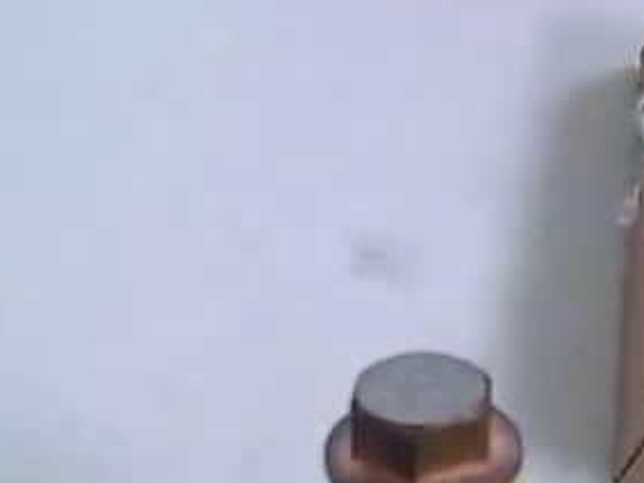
Which of these two is further from the camera: point 419,33, the bolt near 424,431? Answer: point 419,33
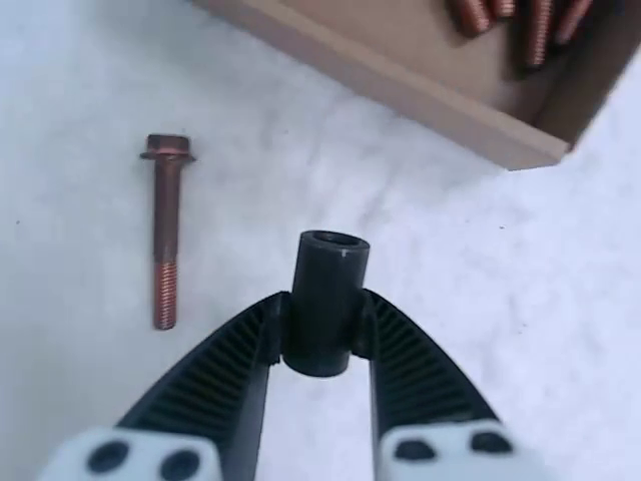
Which of these two is further from the camera: the sleeve near 332,267, the copper-brown bolt near 165,234? Answer: copper-brown bolt
